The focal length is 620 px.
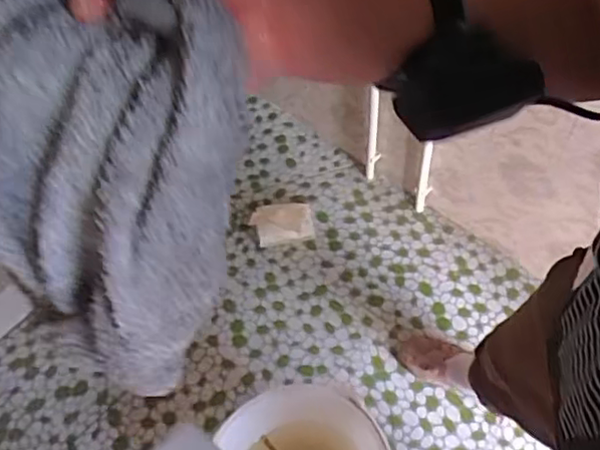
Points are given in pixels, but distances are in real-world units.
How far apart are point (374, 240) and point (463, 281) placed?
0.225 metres

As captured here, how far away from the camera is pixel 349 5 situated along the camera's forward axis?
274 millimetres

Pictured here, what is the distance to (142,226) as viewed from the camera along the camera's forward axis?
22.6 centimetres

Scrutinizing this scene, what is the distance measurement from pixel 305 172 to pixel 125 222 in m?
1.386

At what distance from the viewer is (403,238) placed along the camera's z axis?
4.824 ft

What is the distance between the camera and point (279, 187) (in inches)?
62.54

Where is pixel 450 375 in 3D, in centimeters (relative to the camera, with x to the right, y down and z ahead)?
(29.4, 29.1, 123.5)

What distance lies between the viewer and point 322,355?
1.328 m

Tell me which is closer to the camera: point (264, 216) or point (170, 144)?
point (170, 144)

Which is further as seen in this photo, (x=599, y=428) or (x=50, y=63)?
(x=599, y=428)

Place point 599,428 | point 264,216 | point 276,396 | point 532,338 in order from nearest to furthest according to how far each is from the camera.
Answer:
point 599,428, point 532,338, point 276,396, point 264,216

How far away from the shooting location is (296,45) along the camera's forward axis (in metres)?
0.268

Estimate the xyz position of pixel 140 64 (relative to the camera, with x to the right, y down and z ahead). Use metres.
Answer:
(-0.057, -0.058, 0.223)

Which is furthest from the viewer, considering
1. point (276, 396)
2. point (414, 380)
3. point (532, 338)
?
point (414, 380)

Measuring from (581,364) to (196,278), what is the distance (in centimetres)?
27.3

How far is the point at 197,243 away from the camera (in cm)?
23.6

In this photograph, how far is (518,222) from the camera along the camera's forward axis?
51.77 inches

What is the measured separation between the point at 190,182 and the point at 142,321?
6.8 cm

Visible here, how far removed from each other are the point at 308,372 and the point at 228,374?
0.161 m

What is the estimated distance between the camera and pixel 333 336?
4.443ft

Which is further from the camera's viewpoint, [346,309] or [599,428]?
[346,309]

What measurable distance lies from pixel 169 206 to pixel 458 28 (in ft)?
0.567

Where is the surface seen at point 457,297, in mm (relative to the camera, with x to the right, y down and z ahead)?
(347, 157, 1375)
